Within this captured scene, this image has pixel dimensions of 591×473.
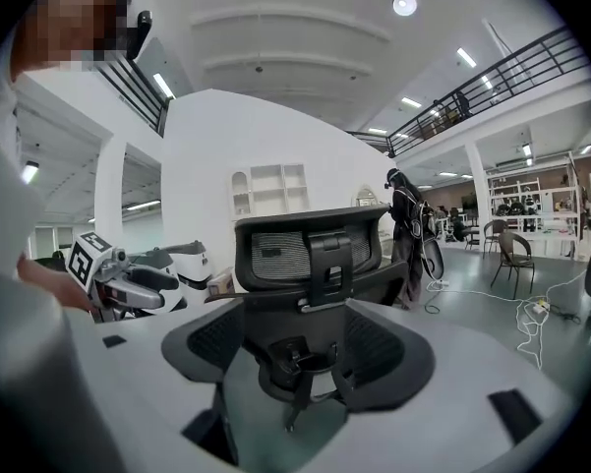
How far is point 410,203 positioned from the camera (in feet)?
4.192

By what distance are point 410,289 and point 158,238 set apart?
5.074m

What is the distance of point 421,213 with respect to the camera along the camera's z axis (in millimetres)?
1204

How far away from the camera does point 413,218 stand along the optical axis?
126.8cm

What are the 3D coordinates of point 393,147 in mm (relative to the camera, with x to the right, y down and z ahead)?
(3464, -3058, 4153)

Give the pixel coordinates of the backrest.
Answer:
(311, 247)

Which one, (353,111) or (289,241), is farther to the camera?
(353,111)

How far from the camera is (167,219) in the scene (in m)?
1.715

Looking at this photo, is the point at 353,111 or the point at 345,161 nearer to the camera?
the point at 345,161

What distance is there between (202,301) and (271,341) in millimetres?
1302

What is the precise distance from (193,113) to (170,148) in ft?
2.285

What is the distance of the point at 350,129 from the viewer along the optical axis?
18.428ft

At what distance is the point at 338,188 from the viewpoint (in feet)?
6.880

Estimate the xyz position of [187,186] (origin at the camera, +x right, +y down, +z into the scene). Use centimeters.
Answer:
(-151.4, -69.2, 172.9)

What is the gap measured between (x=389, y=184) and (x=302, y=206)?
115.3cm

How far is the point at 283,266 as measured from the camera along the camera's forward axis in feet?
0.939

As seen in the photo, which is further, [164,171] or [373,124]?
[373,124]

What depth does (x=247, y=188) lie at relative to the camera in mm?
1683
